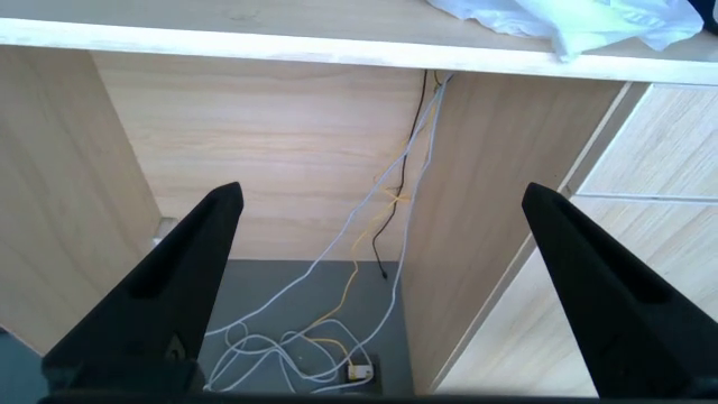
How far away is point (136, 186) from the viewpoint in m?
0.89

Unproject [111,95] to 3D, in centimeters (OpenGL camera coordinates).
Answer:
(-50.4, 24.5, -76.8)

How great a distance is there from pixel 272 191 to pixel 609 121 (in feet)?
2.61

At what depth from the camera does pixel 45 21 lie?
0.785ft

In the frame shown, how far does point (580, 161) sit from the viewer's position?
13.85 inches

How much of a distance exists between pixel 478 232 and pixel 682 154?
0.29 metres

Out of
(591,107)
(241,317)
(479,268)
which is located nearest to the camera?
(591,107)

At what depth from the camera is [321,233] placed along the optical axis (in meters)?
1.11

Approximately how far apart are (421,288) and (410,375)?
25.7 cm

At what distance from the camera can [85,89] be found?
703 mm

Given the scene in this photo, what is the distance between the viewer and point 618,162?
1.069 feet

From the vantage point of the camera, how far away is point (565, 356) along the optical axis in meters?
0.65

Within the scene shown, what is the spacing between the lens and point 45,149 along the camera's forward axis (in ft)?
2.04

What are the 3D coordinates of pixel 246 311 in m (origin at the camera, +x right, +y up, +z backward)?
(-0.319, -0.275, -1.083)

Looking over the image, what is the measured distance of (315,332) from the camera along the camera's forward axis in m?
1.05

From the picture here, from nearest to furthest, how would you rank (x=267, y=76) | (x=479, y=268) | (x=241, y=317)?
1. (x=479, y=268)
2. (x=267, y=76)
3. (x=241, y=317)

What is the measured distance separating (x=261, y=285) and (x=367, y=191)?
43.9 cm

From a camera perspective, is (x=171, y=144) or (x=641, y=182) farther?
(x=171, y=144)

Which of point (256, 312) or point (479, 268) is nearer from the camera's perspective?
point (479, 268)

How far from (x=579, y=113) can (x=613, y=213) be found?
4.17 inches

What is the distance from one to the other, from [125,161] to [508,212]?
80.0 centimetres

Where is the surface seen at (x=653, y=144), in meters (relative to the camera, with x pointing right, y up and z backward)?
(0.245, 0.060, -0.311)
